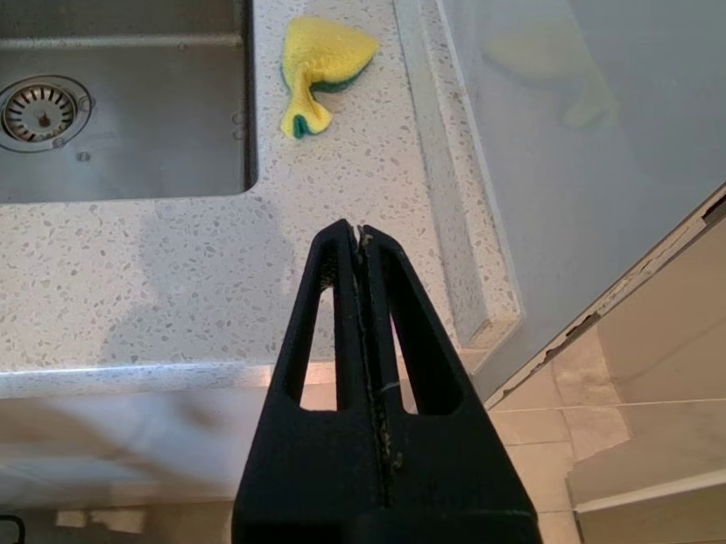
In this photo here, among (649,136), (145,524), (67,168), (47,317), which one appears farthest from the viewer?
(145,524)

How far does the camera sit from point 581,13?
0.698ft

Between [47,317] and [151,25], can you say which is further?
[151,25]

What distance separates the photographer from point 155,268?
29.3 cm

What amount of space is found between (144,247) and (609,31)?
23.5cm

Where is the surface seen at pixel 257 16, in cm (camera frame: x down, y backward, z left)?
(-18.5, -39.8, 7.7)

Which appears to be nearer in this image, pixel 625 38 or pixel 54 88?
pixel 625 38

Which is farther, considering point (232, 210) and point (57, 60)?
point (57, 60)

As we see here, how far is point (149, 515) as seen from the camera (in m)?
0.834

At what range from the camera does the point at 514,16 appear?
26.3cm

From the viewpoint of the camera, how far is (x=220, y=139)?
2.016 ft

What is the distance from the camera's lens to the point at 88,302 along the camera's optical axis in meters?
0.280

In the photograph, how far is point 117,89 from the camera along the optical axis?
63.2cm

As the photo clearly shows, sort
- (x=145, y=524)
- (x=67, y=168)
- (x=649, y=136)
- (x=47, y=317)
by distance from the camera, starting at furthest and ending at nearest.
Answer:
(x=145, y=524)
(x=67, y=168)
(x=47, y=317)
(x=649, y=136)

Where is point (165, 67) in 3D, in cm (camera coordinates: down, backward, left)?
(-24.6, -65.4, 23.8)

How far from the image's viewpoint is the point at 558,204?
0.238 meters

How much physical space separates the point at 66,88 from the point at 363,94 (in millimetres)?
439

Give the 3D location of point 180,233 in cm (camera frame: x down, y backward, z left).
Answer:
(-2.1, -30.4, 10.2)

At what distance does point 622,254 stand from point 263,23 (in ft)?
1.004

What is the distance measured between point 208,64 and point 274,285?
1.544 feet

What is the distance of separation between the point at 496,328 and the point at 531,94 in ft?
0.354

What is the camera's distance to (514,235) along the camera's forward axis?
0.907 feet

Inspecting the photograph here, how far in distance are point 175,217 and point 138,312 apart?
6.0 cm
